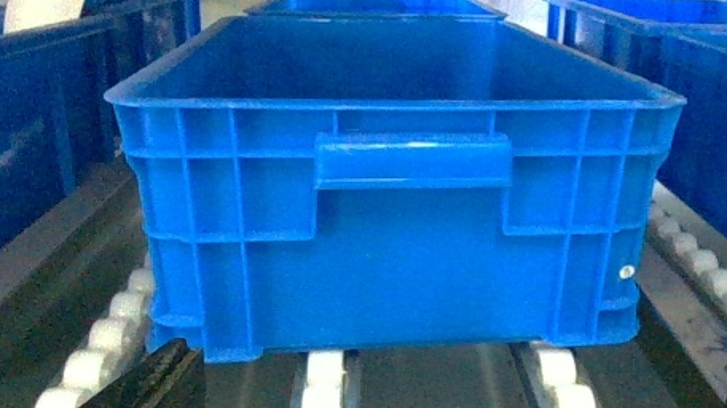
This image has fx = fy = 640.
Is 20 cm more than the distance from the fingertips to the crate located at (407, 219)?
No.

